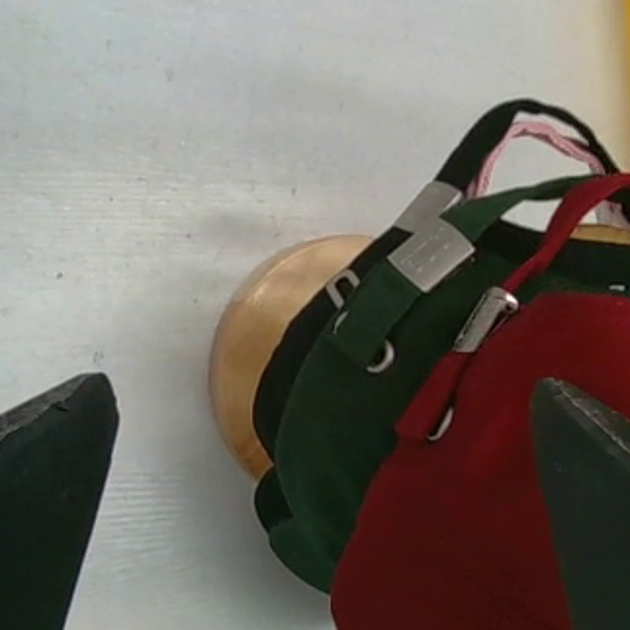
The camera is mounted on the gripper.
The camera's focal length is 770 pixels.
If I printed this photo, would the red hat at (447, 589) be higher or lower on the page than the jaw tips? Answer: lower
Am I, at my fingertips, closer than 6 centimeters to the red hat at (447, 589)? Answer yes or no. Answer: no
